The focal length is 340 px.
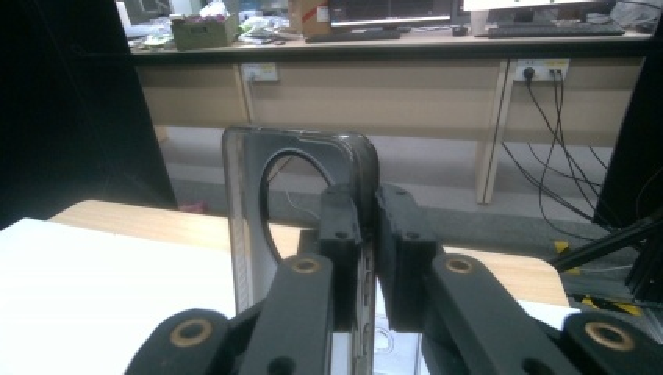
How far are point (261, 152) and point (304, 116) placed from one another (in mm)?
1614

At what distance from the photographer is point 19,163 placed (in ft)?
3.87

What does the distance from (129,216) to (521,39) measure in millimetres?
1306

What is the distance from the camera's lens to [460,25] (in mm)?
1508

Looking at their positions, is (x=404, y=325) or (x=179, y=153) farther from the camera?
(x=179, y=153)

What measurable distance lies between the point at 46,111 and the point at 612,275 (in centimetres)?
212.9

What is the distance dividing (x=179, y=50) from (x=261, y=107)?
17.89 inches

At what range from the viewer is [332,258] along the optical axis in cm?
7.8

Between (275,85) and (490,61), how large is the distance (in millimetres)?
949

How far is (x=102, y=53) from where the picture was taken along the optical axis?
124.5cm

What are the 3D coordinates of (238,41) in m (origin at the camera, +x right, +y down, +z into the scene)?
(-0.457, -0.722, 1.667)

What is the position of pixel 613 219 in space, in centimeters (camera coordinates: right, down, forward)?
(99.4, 11.1, 118.7)

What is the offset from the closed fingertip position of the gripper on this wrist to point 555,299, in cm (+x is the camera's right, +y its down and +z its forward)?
(23.8, 11.6, 25.8)

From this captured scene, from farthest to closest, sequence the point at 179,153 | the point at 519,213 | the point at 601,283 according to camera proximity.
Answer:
the point at 179,153
the point at 519,213
the point at 601,283

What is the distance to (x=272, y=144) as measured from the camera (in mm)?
135

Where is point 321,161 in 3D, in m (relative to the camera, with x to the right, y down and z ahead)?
(-0.004, -0.010, 0.126)

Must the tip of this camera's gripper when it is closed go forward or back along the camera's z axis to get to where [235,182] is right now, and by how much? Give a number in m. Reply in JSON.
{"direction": "forward", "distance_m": 0.038}

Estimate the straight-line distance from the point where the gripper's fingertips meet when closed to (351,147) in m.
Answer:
0.02

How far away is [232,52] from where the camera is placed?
1.50 metres

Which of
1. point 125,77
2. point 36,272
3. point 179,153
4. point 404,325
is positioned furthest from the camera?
point 179,153

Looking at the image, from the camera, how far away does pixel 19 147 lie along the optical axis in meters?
1.18

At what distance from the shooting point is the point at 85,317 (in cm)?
37.2

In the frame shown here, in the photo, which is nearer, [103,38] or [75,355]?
[75,355]

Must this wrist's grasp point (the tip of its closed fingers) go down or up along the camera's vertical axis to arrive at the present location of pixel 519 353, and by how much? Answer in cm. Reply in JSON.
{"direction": "down", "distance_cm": 1.7}

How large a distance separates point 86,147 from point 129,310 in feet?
4.33

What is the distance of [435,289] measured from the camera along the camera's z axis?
69 millimetres

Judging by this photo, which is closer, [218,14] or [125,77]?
[125,77]
